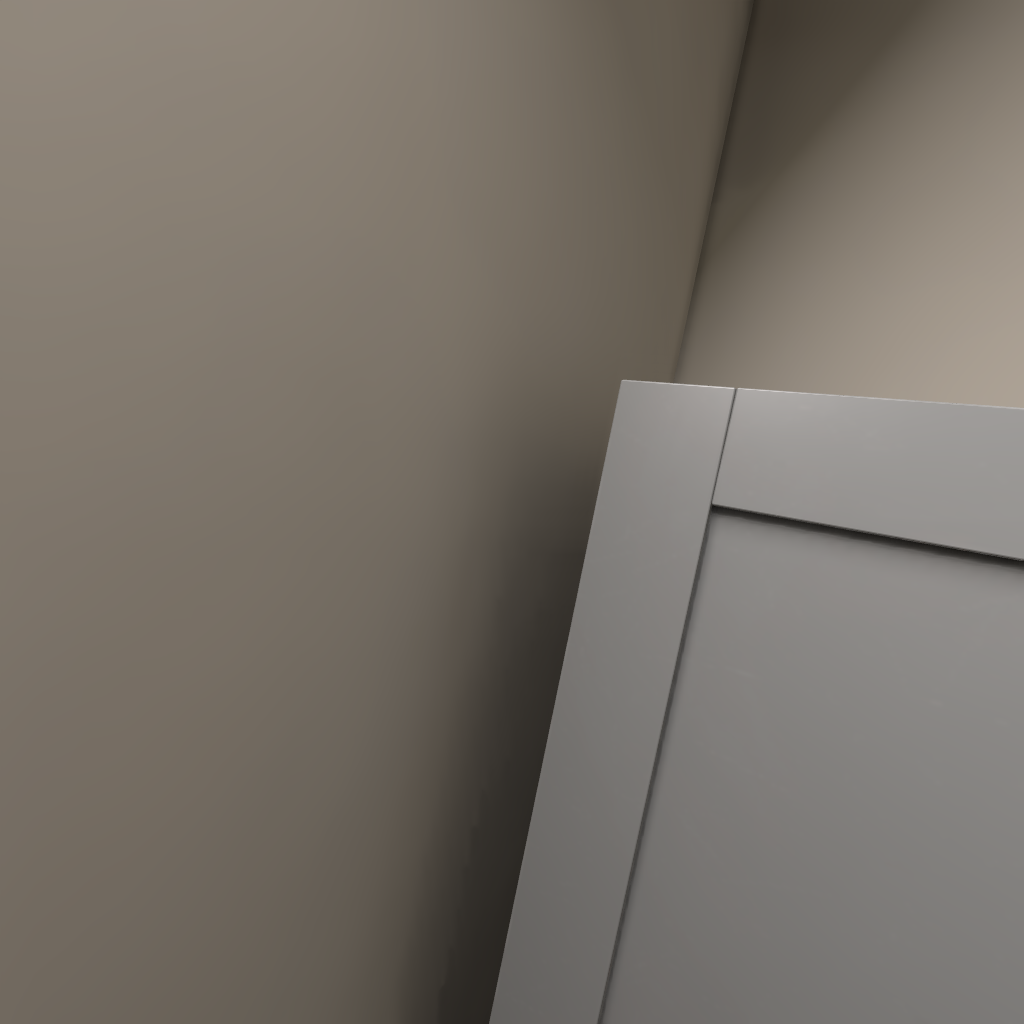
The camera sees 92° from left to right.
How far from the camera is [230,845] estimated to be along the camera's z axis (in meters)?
0.238

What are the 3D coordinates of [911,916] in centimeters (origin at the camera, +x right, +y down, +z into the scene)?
(19.9, 20.2, 24.6)

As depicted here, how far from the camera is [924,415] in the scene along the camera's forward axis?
0.246 m

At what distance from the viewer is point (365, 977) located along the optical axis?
365 millimetres

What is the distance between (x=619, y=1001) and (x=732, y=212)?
3.178ft

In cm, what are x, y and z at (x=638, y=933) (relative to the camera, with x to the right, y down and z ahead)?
(7.9, 26.3, 30.7)

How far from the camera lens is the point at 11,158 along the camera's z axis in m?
0.133

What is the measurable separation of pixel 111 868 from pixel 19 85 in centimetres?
26.2

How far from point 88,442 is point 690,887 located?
37.2 centimetres

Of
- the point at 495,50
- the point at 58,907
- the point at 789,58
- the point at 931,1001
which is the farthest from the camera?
the point at 789,58

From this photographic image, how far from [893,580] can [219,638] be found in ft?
1.073

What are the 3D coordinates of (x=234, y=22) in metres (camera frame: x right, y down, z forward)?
(-0.097, -0.171, 0.172)

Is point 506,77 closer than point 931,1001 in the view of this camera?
No

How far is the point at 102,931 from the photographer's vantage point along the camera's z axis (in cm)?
19.4

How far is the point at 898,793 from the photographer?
25.0cm

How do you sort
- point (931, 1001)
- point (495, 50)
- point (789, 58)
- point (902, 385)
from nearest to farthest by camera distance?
point (931, 1001), point (495, 50), point (902, 385), point (789, 58)

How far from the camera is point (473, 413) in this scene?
0.343 metres

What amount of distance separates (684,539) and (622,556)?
40 mm

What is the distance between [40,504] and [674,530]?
0.939 ft

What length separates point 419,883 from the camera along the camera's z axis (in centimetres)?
40.8

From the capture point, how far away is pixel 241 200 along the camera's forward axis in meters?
0.186

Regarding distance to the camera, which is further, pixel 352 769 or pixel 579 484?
pixel 579 484

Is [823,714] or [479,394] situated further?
[479,394]
